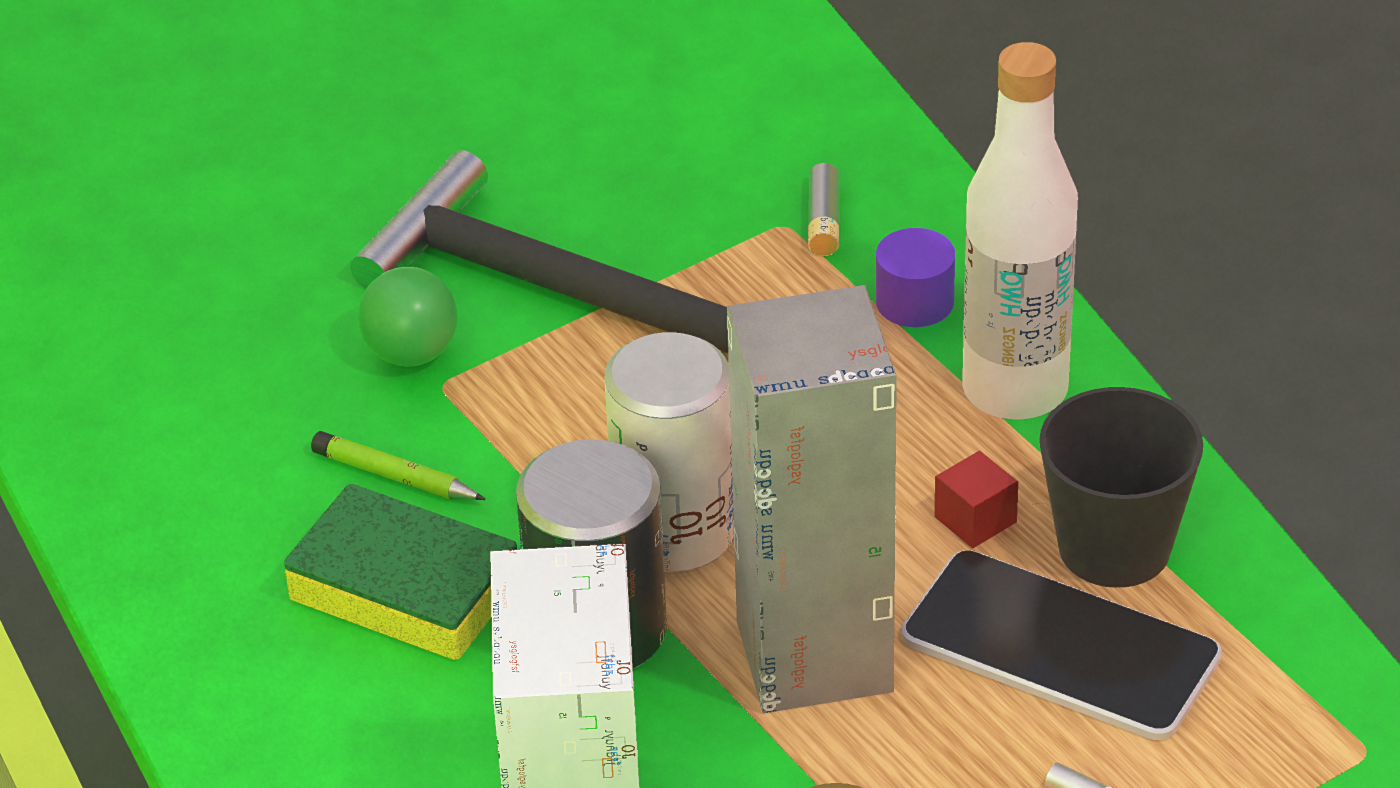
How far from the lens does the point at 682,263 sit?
89.79 inches

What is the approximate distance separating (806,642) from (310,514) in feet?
1.030

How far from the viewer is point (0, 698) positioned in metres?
1.347

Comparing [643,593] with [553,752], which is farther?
[643,593]

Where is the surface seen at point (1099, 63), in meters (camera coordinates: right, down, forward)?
(0.361, -0.299, 3.500)

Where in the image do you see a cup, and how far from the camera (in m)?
(1118, 481), 2.104 m

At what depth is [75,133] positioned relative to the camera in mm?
2387

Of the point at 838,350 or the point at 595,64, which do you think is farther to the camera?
the point at 595,64

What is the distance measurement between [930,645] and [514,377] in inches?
12.58

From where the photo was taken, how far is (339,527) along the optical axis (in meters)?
2.083

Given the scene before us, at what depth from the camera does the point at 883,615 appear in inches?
77.99

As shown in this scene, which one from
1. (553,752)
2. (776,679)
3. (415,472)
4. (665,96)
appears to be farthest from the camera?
(665,96)

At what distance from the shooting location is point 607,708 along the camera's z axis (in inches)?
71.79

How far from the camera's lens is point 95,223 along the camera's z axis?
2.323m

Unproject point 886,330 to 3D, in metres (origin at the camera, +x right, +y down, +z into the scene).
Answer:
(0.107, -0.037, 2.231)

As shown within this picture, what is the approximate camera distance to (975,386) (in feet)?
7.127

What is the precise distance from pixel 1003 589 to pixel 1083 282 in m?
1.243

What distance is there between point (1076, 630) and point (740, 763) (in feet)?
0.642

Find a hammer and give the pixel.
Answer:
[526,257]
